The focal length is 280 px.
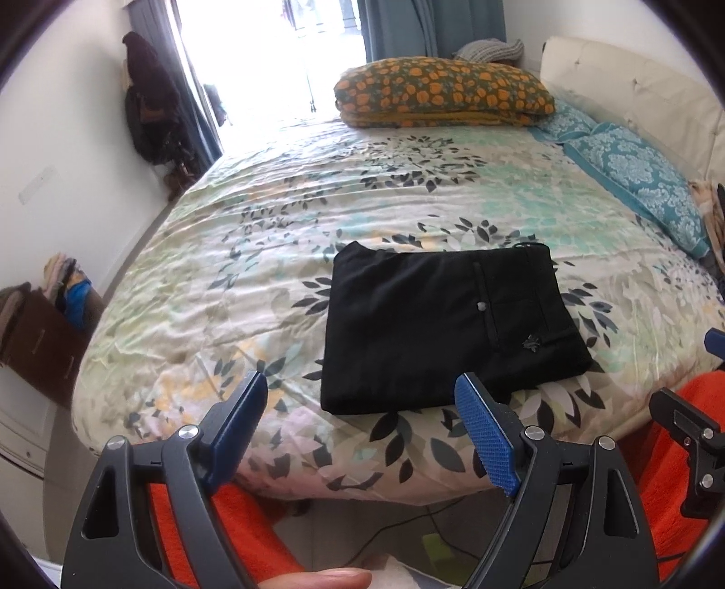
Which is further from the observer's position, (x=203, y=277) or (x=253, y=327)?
(x=203, y=277)

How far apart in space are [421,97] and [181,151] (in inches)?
81.31

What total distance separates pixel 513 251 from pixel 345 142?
0.778 metres

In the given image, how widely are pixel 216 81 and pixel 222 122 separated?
597 mm

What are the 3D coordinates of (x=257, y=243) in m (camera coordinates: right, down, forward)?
(-0.199, -0.109, 0.519)

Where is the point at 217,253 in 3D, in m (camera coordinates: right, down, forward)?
(-0.298, -0.097, 0.531)

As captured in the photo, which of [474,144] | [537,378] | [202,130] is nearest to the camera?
[537,378]

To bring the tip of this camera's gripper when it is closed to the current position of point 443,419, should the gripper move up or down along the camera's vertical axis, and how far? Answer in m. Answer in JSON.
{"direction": "down", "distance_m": 0.085}

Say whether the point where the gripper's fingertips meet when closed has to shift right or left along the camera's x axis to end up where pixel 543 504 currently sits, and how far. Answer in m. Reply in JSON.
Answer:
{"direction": "right", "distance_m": 0.044}

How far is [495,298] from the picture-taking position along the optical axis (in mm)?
289

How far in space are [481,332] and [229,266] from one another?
17.41 inches

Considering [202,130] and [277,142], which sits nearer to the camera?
[277,142]

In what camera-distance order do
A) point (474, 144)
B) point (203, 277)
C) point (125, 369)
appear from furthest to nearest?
1. point (474, 144)
2. point (203, 277)
3. point (125, 369)

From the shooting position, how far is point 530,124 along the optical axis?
84.0 cm

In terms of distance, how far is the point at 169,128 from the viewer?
157.4 cm

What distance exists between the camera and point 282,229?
536 mm

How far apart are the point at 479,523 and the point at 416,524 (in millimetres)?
164

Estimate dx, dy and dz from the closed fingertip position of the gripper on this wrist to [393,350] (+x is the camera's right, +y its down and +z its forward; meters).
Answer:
(0.037, 0.020, 0.162)

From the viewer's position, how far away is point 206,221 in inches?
24.48

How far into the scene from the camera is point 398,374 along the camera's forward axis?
0.908ft

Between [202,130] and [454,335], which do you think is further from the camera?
[202,130]

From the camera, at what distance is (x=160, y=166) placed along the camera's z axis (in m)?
1.817

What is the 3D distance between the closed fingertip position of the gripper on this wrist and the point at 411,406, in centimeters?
15.9

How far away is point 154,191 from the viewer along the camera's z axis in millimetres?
1810

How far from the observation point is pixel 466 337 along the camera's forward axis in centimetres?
27.5

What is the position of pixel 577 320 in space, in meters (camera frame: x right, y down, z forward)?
(0.292, 0.029, 0.289)

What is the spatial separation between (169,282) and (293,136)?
86.0cm
